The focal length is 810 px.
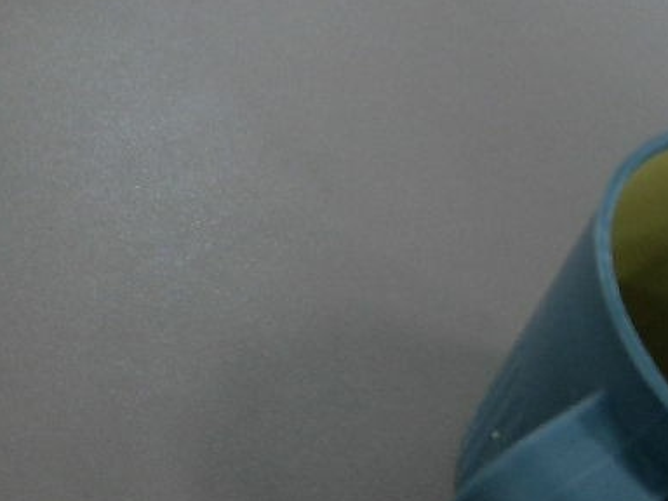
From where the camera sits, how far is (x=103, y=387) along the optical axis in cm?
20.3

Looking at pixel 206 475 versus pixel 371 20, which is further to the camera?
pixel 371 20

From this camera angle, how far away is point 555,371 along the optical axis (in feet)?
0.467

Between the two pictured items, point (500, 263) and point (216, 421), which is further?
point (500, 263)

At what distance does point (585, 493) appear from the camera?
0.387ft

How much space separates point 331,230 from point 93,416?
85 mm

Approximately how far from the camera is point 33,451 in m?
0.191

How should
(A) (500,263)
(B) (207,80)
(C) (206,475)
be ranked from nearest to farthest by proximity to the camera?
(C) (206,475)
(A) (500,263)
(B) (207,80)

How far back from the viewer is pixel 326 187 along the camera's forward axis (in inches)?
9.95

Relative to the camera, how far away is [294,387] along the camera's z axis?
211mm

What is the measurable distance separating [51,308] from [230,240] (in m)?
0.050

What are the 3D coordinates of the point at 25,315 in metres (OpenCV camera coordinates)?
(-0.077, 0.016, 0.211)

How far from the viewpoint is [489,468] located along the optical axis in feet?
0.404

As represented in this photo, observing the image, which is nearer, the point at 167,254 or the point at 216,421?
the point at 216,421

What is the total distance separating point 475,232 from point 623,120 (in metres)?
0.090

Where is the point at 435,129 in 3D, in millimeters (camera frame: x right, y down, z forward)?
(35, -42, 277)

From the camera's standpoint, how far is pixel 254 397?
0.207 metres

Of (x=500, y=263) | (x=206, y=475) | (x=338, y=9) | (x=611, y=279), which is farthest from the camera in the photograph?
(x=338, y=9)

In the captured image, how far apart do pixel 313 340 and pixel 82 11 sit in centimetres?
14.6

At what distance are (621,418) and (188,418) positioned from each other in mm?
113

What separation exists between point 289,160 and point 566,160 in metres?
0.098

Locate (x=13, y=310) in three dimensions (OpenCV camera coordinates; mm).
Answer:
(-80, 15, 211)

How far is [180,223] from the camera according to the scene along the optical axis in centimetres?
23.5
